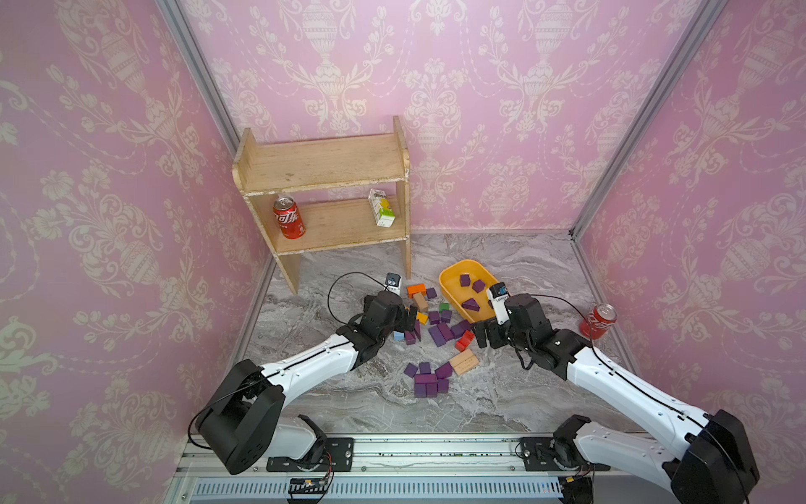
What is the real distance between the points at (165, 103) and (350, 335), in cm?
67.1
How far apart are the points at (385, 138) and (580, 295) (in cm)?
81.0
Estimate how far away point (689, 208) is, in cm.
77.4
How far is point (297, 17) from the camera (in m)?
0.733
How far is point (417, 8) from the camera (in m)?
0.714
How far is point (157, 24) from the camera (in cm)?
68.2
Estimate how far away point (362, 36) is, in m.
0.758
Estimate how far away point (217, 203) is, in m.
0.897
